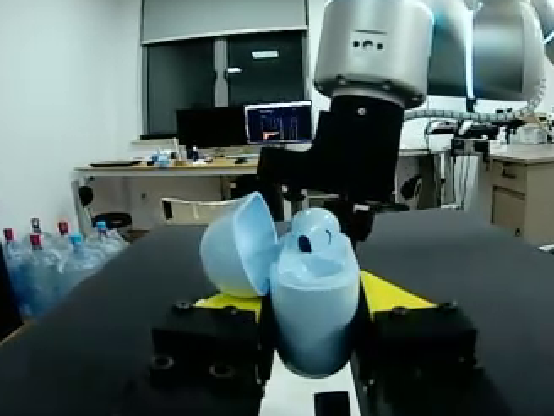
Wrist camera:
Out of the pale blue open earbud case at pixel <311, 313> and the point at <88, 39>, closest to the camera is the pale blue open earbud case at pixel <311, 313>.
Looking through the camera, the point at <507, 129> is about 177 centimetres away.
The distance of the point at <49, 32> from the pale blue open earbud case at pixel <311, 313> is about 274 centimetres.
The real-world distance between the point at <379, 107> and the point at <507, 129> is approximately 203 centimetres.
Of the point at <49, 32> and the point at <543, 202>, the one farther from the camera is the point at <49, 32>.
From the viewpoint of this photo, the point at <321, 0> is 259 centimetres away.
